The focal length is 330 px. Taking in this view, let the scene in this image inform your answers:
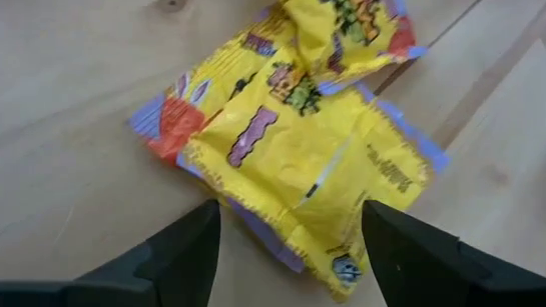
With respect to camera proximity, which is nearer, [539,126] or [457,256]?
[457,256]

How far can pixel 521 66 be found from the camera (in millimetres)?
206

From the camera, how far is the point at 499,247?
165 mm

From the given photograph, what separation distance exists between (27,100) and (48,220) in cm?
4.0

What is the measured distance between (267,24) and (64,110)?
0.273ft

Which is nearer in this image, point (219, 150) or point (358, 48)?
point (219, 150)

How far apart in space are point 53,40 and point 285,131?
0.09 m

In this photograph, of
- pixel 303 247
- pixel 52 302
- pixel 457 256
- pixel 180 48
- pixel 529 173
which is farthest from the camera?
pixel 529 173

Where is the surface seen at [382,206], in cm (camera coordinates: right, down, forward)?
(3.4, 1.6, 10.1)

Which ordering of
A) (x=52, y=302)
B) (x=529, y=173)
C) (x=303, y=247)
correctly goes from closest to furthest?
(x=52, y=302) → (x=303, y=247) → (x=529, y=173)

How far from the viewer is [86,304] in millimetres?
37

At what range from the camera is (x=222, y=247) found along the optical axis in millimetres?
115

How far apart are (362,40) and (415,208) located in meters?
0.08

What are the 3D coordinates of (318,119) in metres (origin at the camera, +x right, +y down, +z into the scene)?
(0.016, -0.013, 0.121)

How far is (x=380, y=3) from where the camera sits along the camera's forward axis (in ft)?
0.48

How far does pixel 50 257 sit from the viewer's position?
0.10 meters

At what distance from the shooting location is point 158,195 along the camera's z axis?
0.11 metres

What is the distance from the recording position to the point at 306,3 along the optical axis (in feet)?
0.41

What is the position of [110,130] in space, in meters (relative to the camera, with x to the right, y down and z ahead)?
(-0.056, -0.008, 0.110)

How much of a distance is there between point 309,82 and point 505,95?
0.14 m

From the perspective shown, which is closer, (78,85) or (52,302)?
(52,302)

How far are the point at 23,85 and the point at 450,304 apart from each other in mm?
134

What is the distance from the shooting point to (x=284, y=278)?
121 mm
